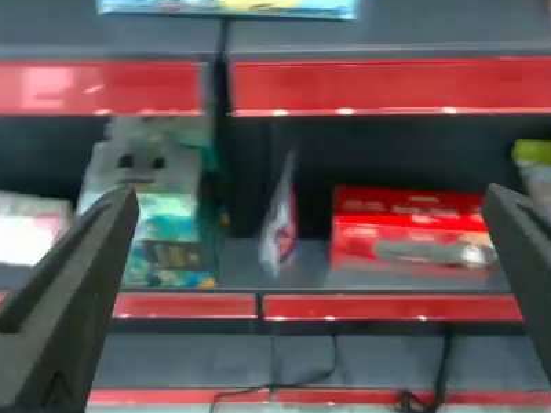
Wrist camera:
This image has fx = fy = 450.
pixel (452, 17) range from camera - 35.1 cm
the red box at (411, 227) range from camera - 58.5 cm
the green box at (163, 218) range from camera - 51.2 cm
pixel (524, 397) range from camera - 97.1 cm
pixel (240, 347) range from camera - 101.8 cm
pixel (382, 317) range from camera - 68.0 cm
